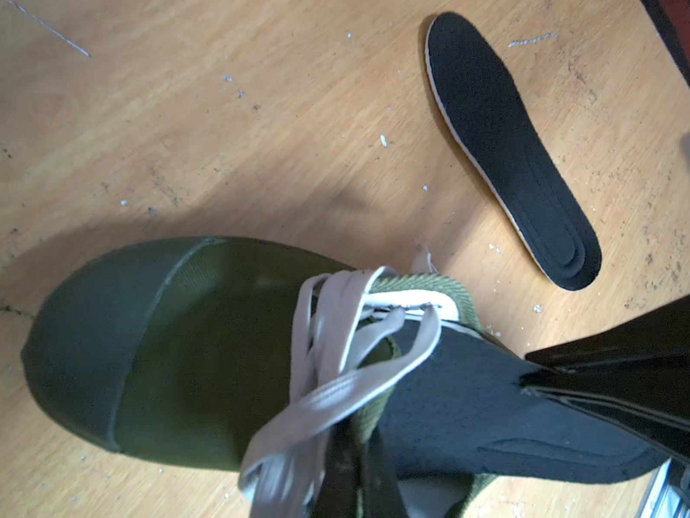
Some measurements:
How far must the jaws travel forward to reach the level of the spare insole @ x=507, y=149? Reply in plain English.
In the pointing direction, the distance still to close between the jaws and the spare insole @ x=507, y=149 is 196 mm.

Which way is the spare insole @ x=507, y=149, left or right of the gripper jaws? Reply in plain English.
To line up with the spare insole @ x=507, y=149, the gripper must shift right.

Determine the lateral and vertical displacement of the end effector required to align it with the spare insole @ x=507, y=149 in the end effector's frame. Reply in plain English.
The sideways and vertical offset from the gripper's axis to the spare insole @ x=507, y=149 is 132 mm to the right and 57 mm up.

